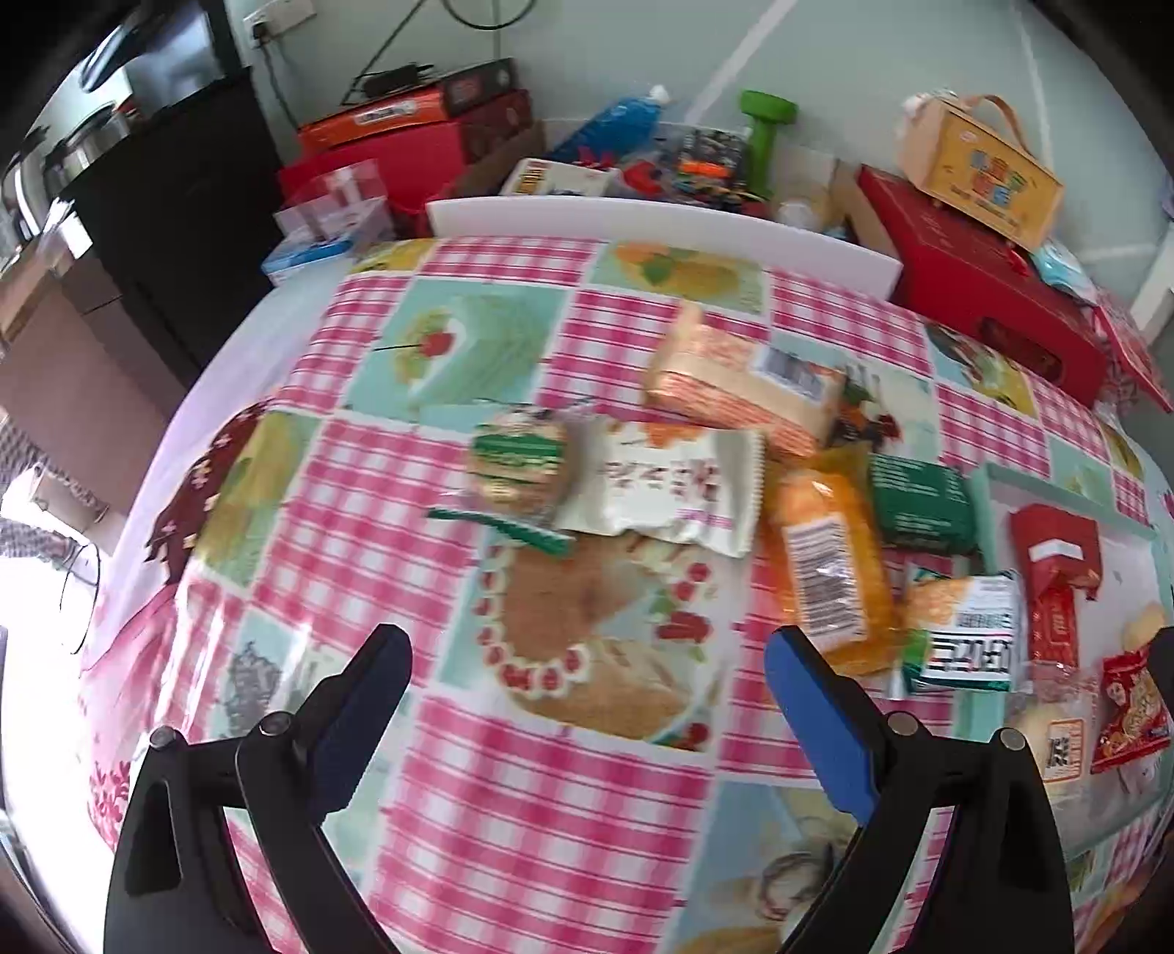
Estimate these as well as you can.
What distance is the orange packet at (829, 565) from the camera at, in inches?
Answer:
It's 6.0 in away.
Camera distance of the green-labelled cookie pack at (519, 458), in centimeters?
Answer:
Approximately 19.9 cm.
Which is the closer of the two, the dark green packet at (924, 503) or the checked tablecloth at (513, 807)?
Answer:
It's the checked tablecloth.
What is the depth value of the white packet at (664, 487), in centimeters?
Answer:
I'd say 18.9 cm.
